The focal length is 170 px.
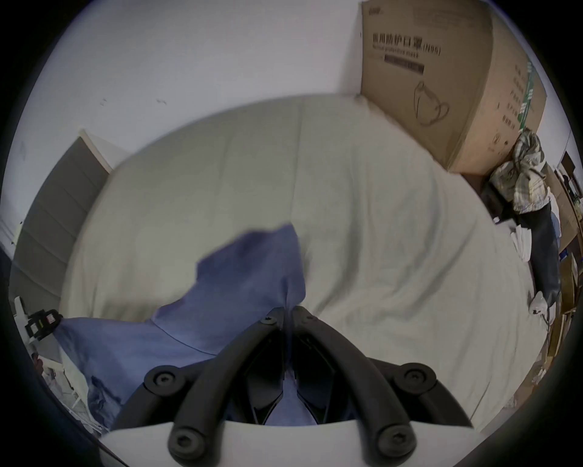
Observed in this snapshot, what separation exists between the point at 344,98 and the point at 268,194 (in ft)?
2.071

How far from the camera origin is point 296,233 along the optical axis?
242 millimetres

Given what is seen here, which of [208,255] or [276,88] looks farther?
[276,88]

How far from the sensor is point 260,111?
513mm

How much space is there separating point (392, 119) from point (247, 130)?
0.468m

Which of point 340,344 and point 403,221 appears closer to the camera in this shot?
point 340,344

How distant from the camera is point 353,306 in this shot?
0.611ft

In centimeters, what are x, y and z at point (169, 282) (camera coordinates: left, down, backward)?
(19.0, 7.6, -22.1)

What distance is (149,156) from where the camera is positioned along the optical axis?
48.5 cm

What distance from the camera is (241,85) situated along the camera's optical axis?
0.539 metres

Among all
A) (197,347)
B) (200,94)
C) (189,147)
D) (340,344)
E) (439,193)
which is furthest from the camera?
(200,94)

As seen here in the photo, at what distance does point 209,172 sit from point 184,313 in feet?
0.946

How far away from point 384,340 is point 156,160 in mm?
744

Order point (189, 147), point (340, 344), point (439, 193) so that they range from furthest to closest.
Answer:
point (189, 147), point (439, 193), point (340, 344)

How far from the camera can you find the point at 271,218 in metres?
0.260

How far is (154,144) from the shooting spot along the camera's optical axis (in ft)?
1.803

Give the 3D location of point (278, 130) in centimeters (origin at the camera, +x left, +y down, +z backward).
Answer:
(3.3, -27.5, -40.7)

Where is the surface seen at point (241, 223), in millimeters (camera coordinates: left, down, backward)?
(77, -17, -261)

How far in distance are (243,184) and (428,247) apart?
0.336m

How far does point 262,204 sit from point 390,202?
21.5 cm

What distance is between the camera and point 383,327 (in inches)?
6.67

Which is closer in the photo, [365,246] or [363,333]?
[363,333]

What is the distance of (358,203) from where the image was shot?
10.27 inches
